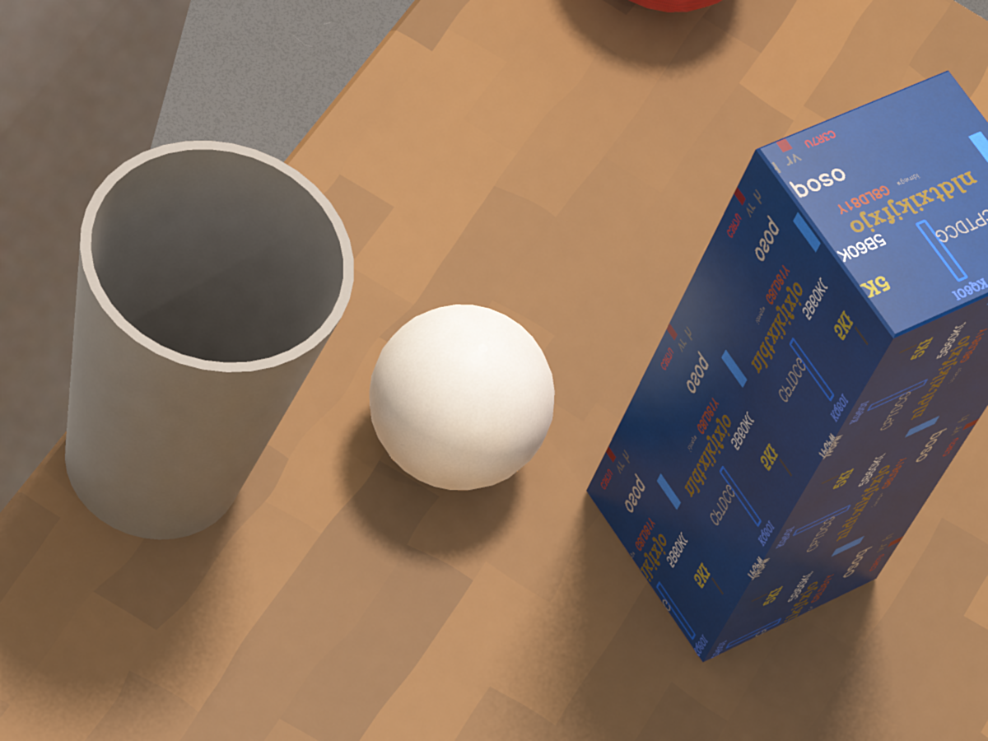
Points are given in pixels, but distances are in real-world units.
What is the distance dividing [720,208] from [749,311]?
196mm

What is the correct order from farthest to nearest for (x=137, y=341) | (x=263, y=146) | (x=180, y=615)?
(x=263, y=146) → (x=180, y=615) → (x=137, y=341)

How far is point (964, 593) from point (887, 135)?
20.9 centimetres

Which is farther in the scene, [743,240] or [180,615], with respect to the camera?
[180,615]

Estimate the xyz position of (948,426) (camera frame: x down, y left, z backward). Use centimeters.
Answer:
(1.6, -13.2, -112.3)

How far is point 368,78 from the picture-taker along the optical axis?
4.179ft

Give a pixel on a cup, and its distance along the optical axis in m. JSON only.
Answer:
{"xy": [202, 293], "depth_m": 1.151}

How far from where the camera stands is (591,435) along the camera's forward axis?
121.9cm

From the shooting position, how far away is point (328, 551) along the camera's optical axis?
3.851 feet

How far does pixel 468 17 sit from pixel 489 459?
0.655 ft

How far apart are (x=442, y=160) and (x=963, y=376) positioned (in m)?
0.24

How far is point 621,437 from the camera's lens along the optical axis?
117.5 cm

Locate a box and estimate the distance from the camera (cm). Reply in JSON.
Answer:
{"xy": [812, 370], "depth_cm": 107.0}

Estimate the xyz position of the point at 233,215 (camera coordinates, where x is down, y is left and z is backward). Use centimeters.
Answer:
(-4.5, 7.6, -112.3)

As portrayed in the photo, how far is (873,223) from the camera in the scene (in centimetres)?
104.9

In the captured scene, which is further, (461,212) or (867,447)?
(461,212)

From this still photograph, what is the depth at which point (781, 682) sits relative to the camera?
118.6cm

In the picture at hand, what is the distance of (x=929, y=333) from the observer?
3.425ft

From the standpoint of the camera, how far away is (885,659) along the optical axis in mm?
1200
